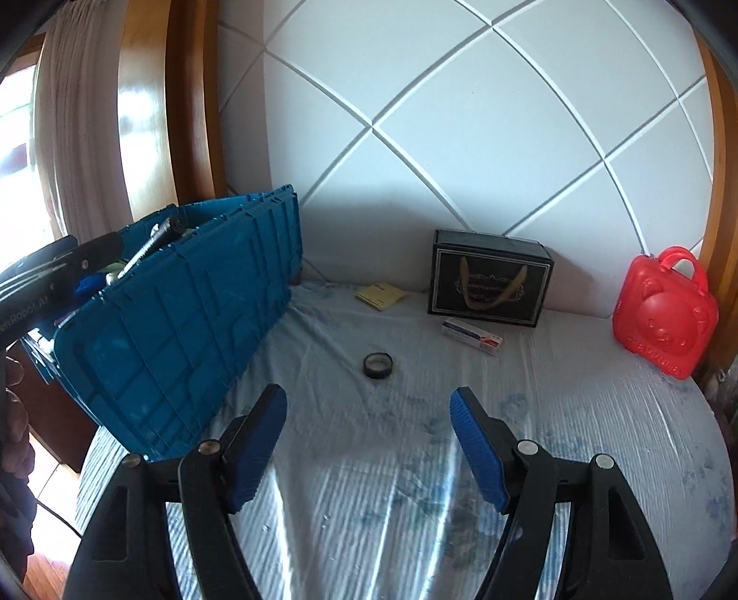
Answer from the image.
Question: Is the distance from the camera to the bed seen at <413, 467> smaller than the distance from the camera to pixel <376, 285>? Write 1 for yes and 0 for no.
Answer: 1

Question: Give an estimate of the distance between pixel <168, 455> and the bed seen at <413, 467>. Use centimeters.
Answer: approx. 33.8 cm

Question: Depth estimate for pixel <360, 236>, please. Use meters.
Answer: approx. 0.773 m

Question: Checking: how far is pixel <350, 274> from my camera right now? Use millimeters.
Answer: approx. 841 mm

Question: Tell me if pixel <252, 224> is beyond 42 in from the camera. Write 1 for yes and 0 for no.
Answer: 0

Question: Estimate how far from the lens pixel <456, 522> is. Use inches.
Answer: approx. 10.9 in

